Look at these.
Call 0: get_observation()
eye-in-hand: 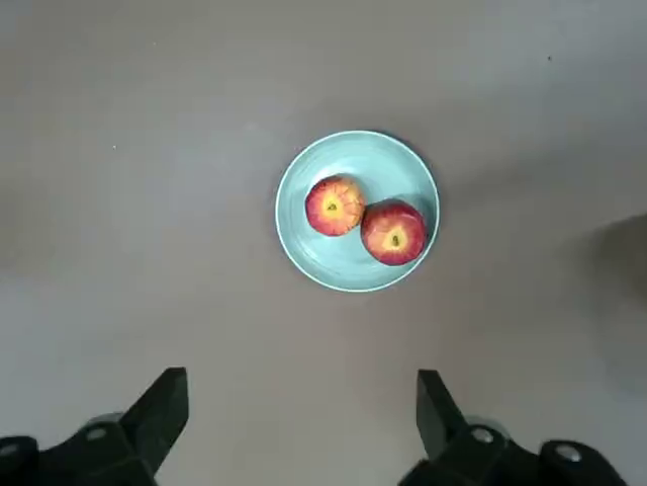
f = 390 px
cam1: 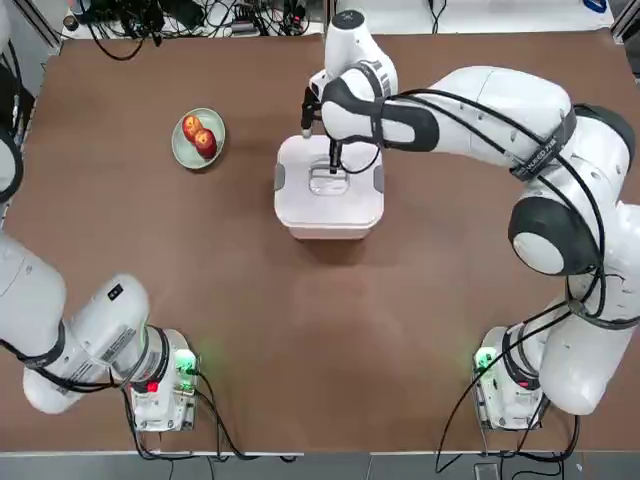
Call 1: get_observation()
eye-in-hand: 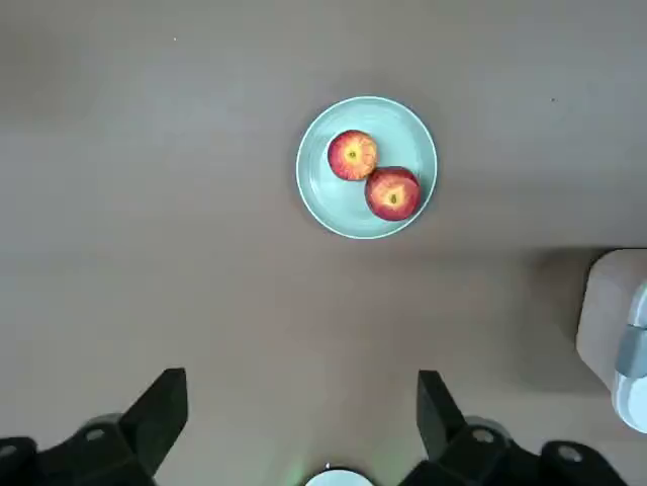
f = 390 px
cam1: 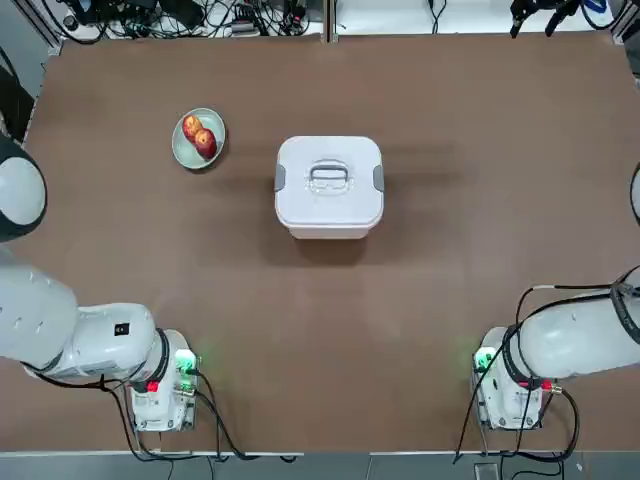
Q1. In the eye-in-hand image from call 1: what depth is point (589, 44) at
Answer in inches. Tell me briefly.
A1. Roughly 21 inches from the viewpoint.

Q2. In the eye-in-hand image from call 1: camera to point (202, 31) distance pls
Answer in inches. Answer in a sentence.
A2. I'd estimate 21 inches.

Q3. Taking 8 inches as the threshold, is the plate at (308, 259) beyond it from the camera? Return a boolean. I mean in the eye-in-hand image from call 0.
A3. true

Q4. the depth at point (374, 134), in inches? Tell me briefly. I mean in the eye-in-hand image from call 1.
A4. Somewhere near 22 inches.

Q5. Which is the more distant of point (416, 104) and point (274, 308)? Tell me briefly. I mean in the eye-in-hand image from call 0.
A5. Point (274, 308), by depth.

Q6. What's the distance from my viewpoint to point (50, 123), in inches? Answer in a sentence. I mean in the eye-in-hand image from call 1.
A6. The camera is 23 inches from point (50, 123).

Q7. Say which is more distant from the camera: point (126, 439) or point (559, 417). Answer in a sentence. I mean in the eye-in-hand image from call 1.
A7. It's point (559, 417).

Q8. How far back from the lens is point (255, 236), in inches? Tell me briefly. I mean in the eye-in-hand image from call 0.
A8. Close to 20 inches.

